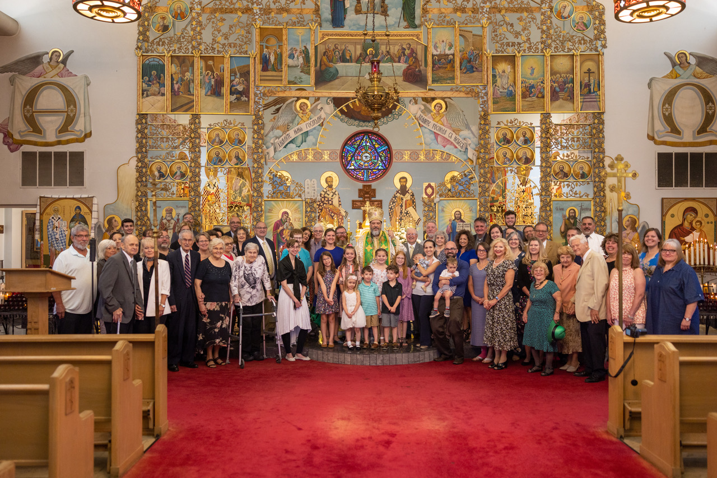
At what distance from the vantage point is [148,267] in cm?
706

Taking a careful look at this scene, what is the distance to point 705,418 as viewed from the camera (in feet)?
13.5

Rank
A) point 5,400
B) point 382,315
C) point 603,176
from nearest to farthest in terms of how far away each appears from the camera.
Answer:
point 5,400, point 382,315, point 603,176

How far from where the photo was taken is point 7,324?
1025 cm

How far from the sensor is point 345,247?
342 inches

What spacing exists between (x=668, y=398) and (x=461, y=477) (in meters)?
1.57

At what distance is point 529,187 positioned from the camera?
12250mm

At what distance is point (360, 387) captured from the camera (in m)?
6.51

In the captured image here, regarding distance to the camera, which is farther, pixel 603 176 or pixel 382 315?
pixel 603 176

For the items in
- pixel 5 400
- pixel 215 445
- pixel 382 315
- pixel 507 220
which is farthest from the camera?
pixel 507 220

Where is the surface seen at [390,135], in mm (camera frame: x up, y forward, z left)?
(2316, 12625, -722)

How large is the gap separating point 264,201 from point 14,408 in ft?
30.0

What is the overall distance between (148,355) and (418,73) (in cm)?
933

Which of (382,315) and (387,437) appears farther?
(382,315)

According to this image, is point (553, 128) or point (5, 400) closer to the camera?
point (5, 400)

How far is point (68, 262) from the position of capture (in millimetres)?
6590

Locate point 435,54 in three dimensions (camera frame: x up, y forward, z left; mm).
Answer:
(4057, 12344, -1688)

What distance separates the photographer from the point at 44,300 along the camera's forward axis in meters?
5.49

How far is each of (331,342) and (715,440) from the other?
5519mm

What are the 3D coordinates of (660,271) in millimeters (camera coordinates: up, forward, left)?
(-362, 6328, -3388)

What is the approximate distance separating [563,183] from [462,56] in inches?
140

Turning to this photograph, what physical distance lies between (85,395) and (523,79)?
35.9 ft

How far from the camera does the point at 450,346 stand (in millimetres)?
8023
